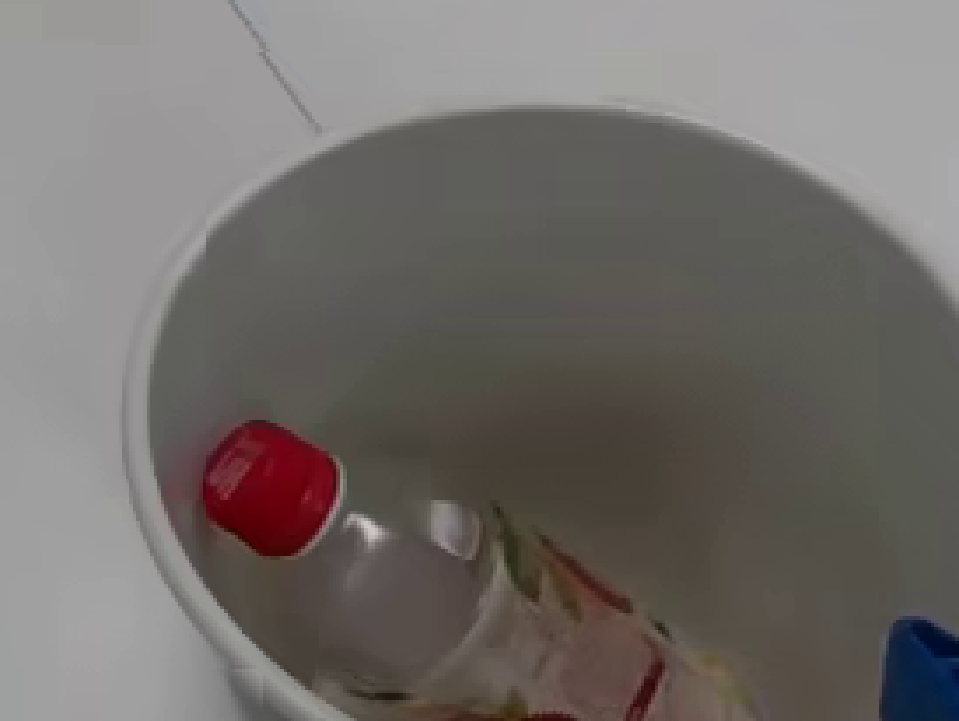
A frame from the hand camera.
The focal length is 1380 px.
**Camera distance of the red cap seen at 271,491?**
Its depth is about 36.7 centimetres.

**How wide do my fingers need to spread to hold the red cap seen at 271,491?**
Looks like 3.5 centimetres.

